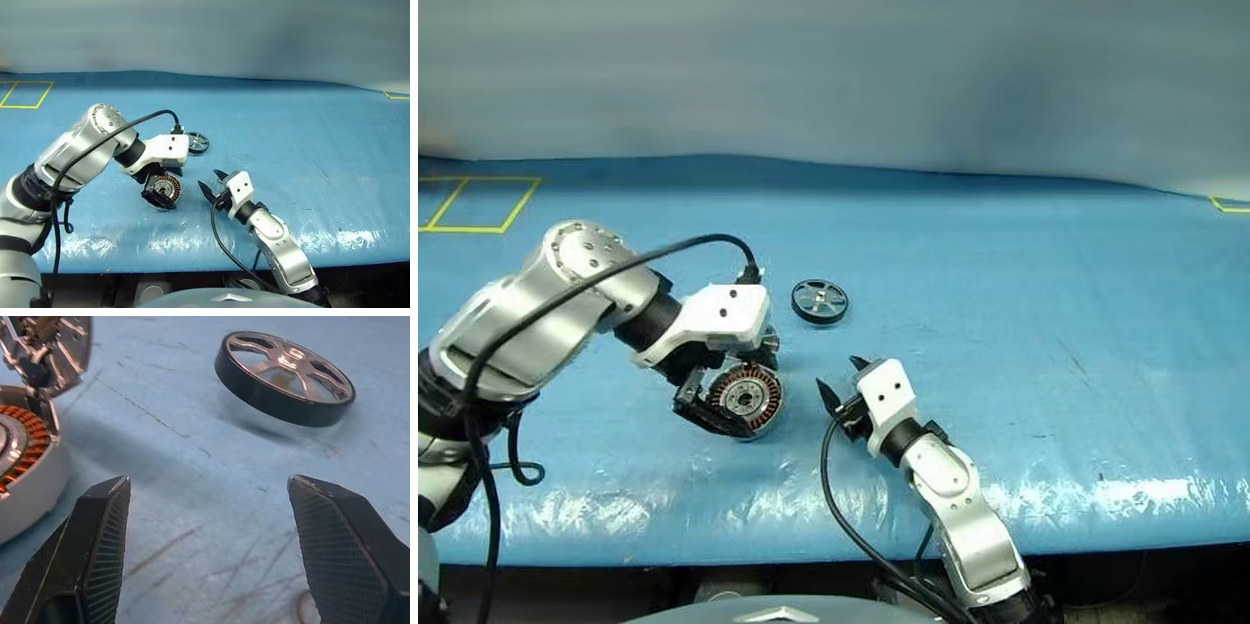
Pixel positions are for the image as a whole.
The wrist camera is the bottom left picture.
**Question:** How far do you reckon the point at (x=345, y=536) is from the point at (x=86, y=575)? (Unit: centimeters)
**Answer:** Approximately 5.4 cm.

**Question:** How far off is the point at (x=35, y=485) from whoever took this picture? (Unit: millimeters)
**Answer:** Approximately 138 mm.

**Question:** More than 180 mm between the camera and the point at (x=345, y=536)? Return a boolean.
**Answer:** False

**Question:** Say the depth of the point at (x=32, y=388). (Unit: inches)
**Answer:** Approximately 6.2 in.

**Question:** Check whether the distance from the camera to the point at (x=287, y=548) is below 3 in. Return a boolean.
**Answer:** False

